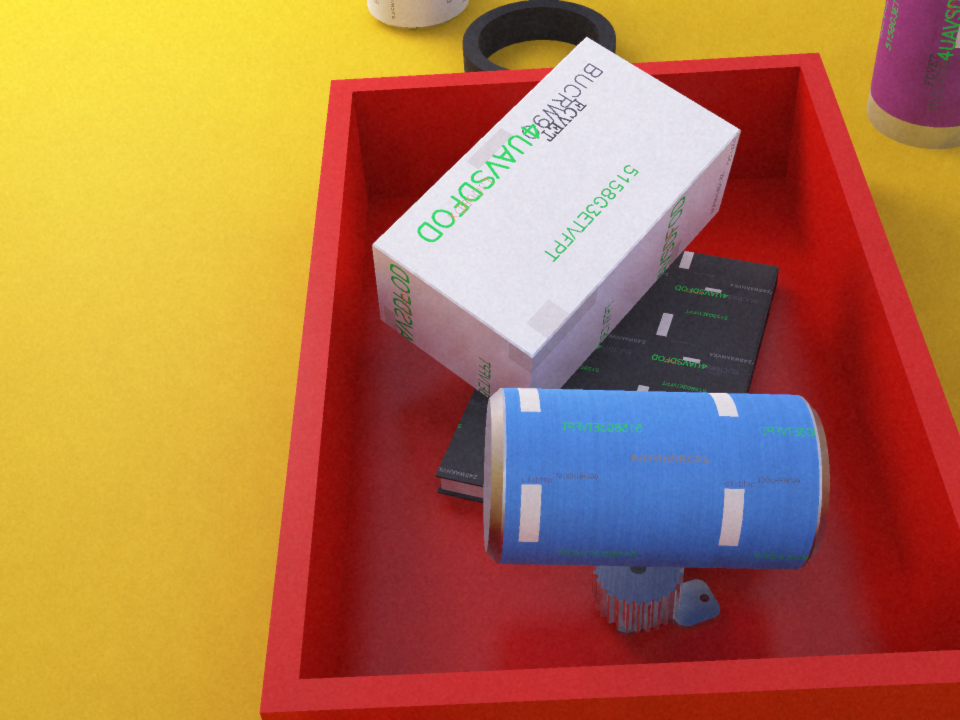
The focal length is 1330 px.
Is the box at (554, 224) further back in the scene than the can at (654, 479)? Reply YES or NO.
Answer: YES
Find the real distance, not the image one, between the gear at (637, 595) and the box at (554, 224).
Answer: ~16.6 centimeters
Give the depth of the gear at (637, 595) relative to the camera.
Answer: ~52.7 centimeters
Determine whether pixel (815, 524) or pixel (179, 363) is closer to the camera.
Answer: pixel (815, 524)
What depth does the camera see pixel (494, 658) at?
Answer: ~53.7 centimeters
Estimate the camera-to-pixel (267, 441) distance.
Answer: ~63.1 centimeters
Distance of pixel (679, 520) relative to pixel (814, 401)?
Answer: ~17.8 centimeters
